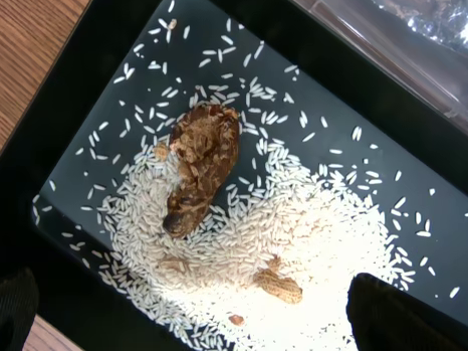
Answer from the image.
- Give the depth of the brown food scrap at x=207, y=129 relative to the camera.
- 15.6 cm.
- Sideways move to line up with the brown food scrap at x=207, y=129, please.
- Right: 0.7 cm.
- From the tips of the fingers, how far forward along the approach axis is the silver wrapper at x=464, y=17?
- 7.1 cm.
- Check the wrist cam and decide if the hand goes up or down to aim at the silver wrapper at x=464, y=17.
- Up.
- The silver wrapper at x=464, y=17 sits on which side of the fingers, left or right?
- Right.
